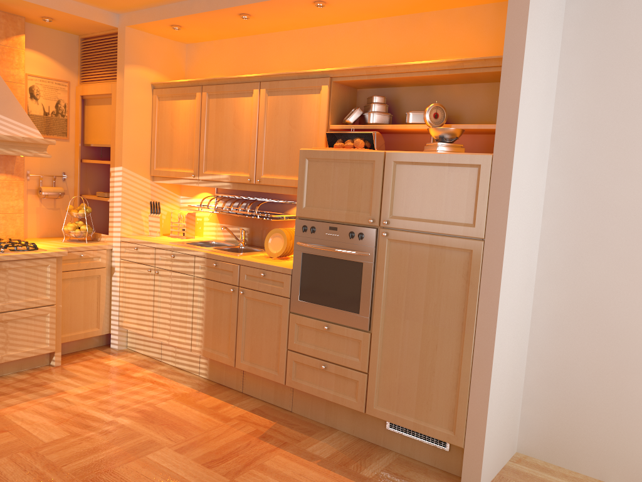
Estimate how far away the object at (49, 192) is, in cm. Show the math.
Edges: (38, 192), (64, 192)
True size ≈ 22.1 cm
Size in the image = 64 − 38 = 26 px
Focal length ≈ 560 px
Depth = focal length × true size / size in the image = 560 × 22.1 / 26 = 476.0 cm
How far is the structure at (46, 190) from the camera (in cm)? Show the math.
Edges: (27, 177), (66, 177)
True size ≈ 33.0 cm
Size in the image = 66 − 27 = 39 px
Depth = focal length × true size / size in the image = 560 × 33.0 / 39 = 473.8 cm
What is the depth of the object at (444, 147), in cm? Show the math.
Edges: (424, 146), (464, 148)
True size ≈ 21.3 cm
Size in the image = √((464 − 424)² + (148 − 146)²) = 40 px
Depth = focal length × true size / size in the image = 560 × 21.3 / 40 = 298.2 cm
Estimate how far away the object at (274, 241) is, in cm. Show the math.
Edges: (276, 228), (276, 257)
True size ≈ 20.1 cm
Size in the image = 257 − 228 = 29 px
Depth = focal length × true size / size in the image = 560 × 20.1 / 29 = 388.1 cm
